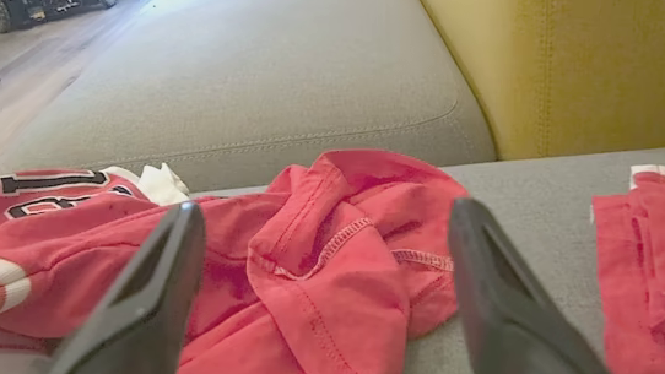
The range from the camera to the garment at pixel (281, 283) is 10.7 inches.
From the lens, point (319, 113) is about 24.8 inches away.
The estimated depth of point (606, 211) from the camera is 11.5 inches.
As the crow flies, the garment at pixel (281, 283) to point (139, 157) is 15.8 inches.
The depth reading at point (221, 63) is 29.7 inches.
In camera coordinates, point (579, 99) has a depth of 21.2 inches.
